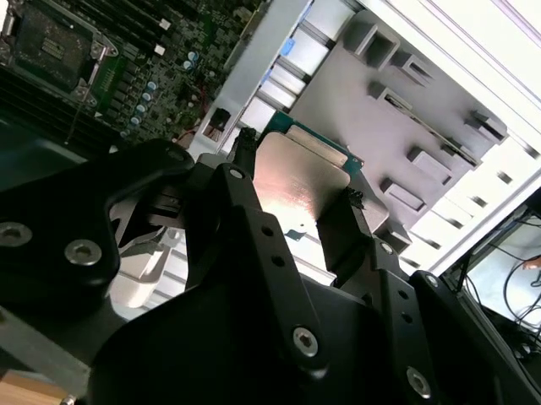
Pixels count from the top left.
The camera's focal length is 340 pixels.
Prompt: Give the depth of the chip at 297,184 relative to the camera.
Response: Its depth is about 146 mm.

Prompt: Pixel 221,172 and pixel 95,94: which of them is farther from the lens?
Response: Pixel 95,94 is farther.

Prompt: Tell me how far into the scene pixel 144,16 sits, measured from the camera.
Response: Approximately 298 mm.

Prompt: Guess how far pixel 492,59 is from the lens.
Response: Roughly 342 mm from the viewpoint.

